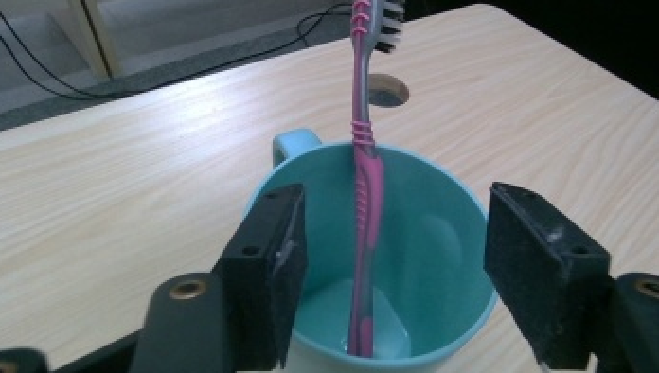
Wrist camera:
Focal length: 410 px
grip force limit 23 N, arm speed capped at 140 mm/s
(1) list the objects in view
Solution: mug, toothbrush, table, black cables, gripper fingers
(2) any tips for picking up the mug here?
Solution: Grip it gently and keep it upright so the toothbrush doesn't fall out.
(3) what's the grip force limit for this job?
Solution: 23 N
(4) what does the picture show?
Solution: A gripper's black fingers are around a teal mug with a pink and grey toothbrush standing in it, on a light wood table.
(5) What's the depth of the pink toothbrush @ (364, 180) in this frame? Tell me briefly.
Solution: The pink toothbrush @ (364, 180) sits about 15.9 centimetres away.
